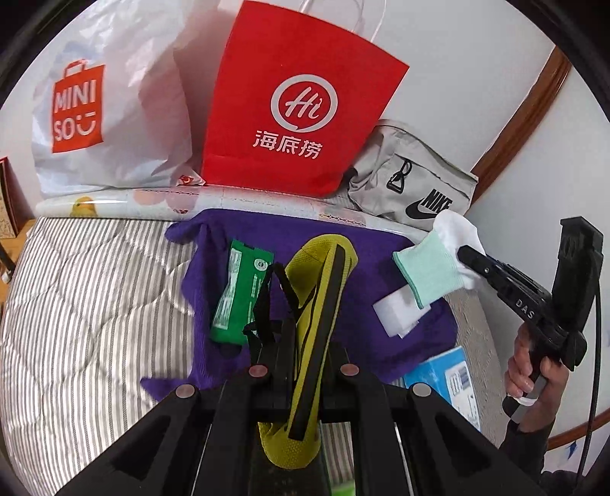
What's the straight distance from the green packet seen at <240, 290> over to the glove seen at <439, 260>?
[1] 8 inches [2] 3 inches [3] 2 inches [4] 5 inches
[1] 8 inches
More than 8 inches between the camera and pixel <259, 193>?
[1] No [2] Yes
[2] Yes
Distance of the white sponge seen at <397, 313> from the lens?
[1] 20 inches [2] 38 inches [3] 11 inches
[3] 11 inches
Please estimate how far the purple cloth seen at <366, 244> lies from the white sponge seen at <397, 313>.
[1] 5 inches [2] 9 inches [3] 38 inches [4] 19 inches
[1] 5 inches
